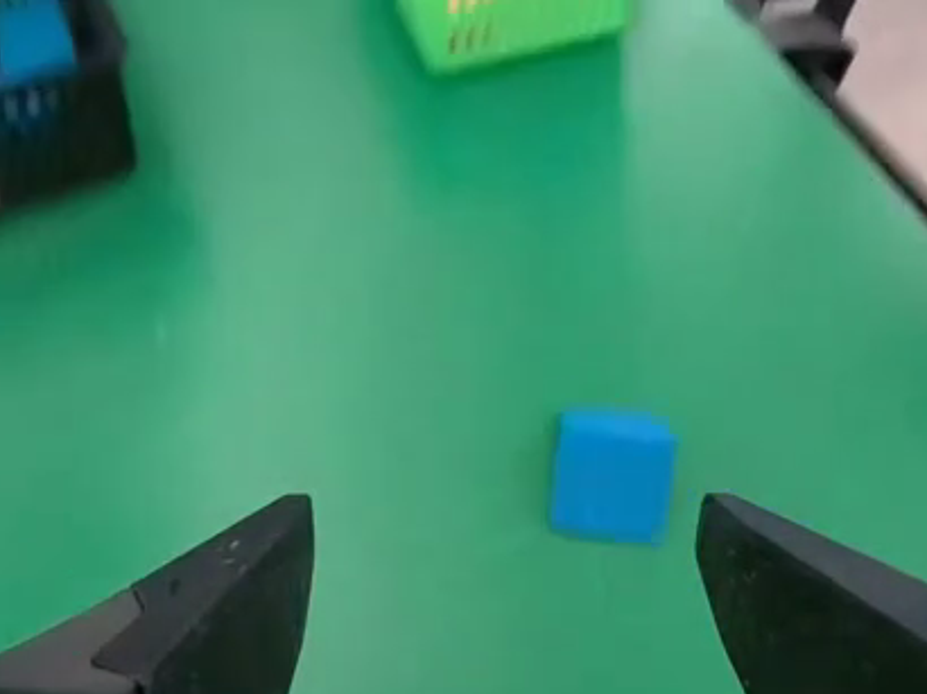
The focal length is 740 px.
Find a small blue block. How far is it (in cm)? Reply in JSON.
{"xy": [618, 444], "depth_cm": 19.7}
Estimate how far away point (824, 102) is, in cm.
29.9
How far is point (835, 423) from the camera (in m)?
0.221
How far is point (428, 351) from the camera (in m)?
0.236
